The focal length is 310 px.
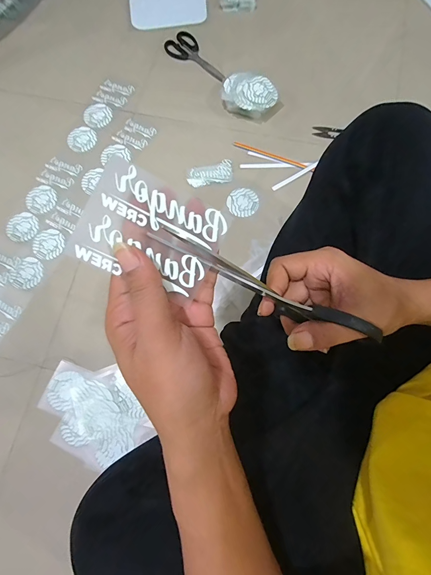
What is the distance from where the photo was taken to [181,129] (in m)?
0.720

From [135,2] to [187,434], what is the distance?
3.450 ft

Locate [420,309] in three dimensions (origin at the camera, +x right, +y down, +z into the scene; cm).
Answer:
(18.2, 1.9, 27.5)

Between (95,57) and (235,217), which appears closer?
(235,217)

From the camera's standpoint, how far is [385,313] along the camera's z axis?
25.7 centimetres

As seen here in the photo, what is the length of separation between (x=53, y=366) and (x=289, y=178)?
612 mm

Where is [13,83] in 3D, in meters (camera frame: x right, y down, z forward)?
(-0.498, -0.503, 0.767)

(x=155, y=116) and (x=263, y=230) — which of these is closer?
(x=263, y=230)

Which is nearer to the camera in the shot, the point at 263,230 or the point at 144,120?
the point at 263,230

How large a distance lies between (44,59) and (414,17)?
930mm

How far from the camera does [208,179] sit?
675 mm

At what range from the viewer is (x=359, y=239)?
0.421 metres

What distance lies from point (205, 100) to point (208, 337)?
0.693 meters

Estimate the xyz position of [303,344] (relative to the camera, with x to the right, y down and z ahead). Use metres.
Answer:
(0.069, 0.045, 0.243)

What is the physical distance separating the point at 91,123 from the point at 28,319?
466 mm

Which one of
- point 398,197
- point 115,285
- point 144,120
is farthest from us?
point 144,120

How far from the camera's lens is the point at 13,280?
24.93 inches

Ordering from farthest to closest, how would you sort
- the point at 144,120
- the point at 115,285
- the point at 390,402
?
1. the point at 144,120
2. the point at 390,402
3. the point at 115,285

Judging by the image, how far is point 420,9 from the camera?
0.771 metres

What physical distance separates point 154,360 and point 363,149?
0.356 metres

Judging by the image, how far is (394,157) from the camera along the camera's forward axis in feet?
1.230

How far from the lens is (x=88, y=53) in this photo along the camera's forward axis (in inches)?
30.02

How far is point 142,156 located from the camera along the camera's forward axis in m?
0.702
